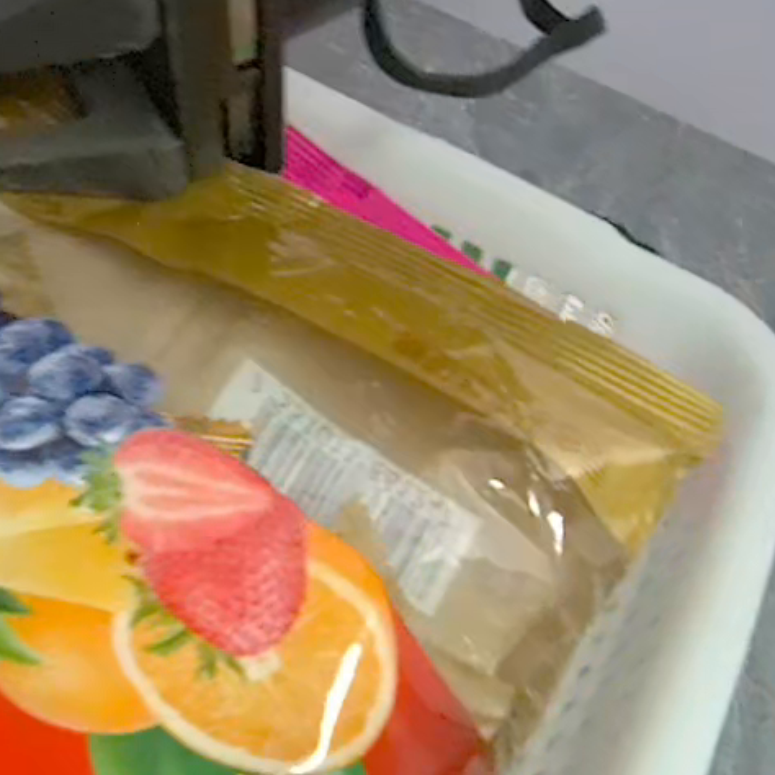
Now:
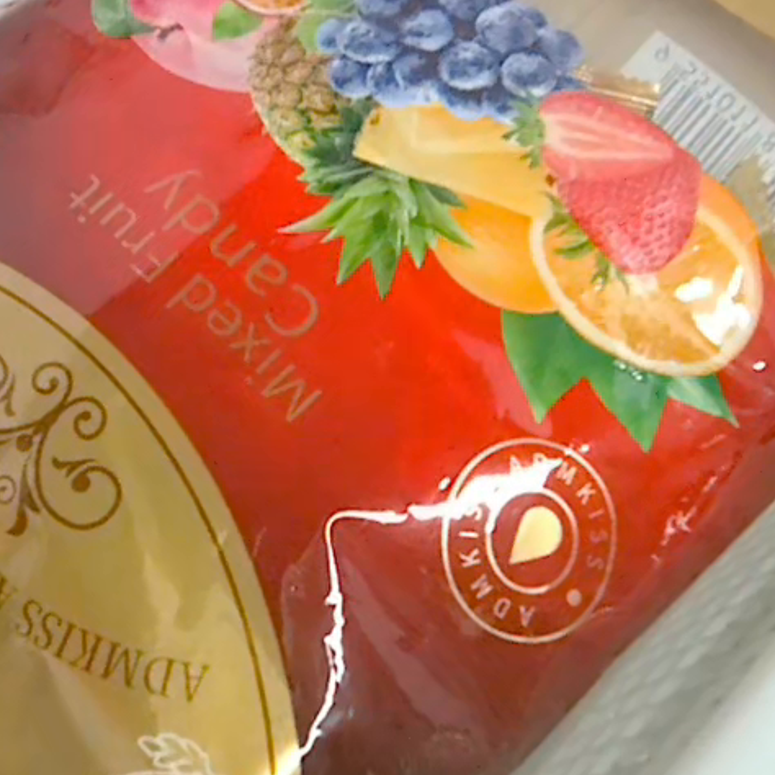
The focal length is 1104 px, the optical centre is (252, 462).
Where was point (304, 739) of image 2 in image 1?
out of view
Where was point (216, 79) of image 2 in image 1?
out of view
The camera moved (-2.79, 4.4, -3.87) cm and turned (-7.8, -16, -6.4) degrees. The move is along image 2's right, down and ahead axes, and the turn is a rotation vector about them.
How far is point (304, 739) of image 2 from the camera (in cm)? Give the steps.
In image 1: out of view, so can't triangulate
Depth by eye ≈ 18.5 cm
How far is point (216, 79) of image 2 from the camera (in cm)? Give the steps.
In image 1: out of view, so can't triangulate
Depth by eye ≈ 22.4 cm
